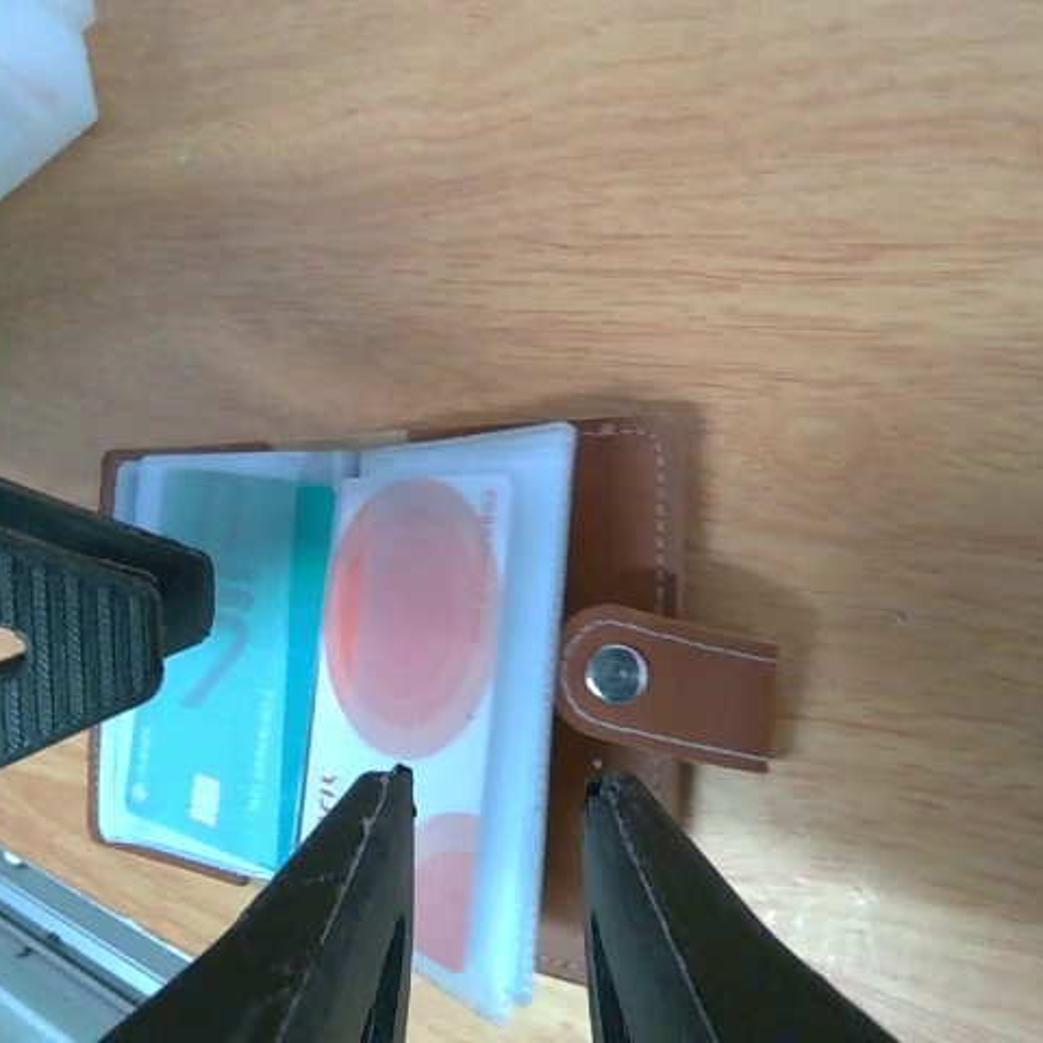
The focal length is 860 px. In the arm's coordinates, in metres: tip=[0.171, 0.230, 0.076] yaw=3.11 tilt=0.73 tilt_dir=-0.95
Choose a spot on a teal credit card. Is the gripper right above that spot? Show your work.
Teal credit card: at (220, 744)
Spot straight below the gripper: (637, 756)
Gap right in the picture ≈ -0.103 m
Gap up in the picture ≈ -0.008 m
Picture right, in the arm's axes = (cos(yaw), sin(yaw)) = (cos(3.11), sin(3.11)) = (-1.000, 0.032)
Picture up, in the arm's axes = (-sin(yaw), cos(yaw)) = (-0.032, -1.000)
Move = gap right × picture right + gap up × picture up = -0.103 × (-1.000, 0.032) + (-0.008) × (-0.032, -1.000) = (0.103, 0.005) m
Goal = tip + move = (0.171, 0.230) + (0.103, 0.005) = (0.274, 0.235) m
Length of the move = √(0.103² + 0.005²) = 0.103 m
Lined up (within 0.02 m)? 0.103 ≥ 0.02, so no
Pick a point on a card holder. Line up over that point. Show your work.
Card holder: at (698, 683)
Spot straight below the gripper: (637, 756)
Gap right in the picture ≈ 0.008 m
Gap up in the picture ≈ 0.011 m
Picture right, in the arm's axes = (cos(yaw), sin(yaw)) = (cos(3.11), sin(3.11)) = (-1.000, 0.032)
Picture up, in the arm's axes = (-sin(yaw), cos(yaw)) = (-0.032, -1.000)
Move = gap right × picture right + gap up × picture up = 0.008 × (-1.000, 0.032) + 0.011 × (-0.032, -1.000) = (-0.008, -0.011) m
Goal = tip + move = (0.171, 0.230) + (-0.008, -0.011) = (0.163, 0.219) m
Length of the move = √((-0.008)² + (-0.011)²) = 0.014 m
Lined up to begin with (within 0.02 m)? 0.014 < 0.02, so yes
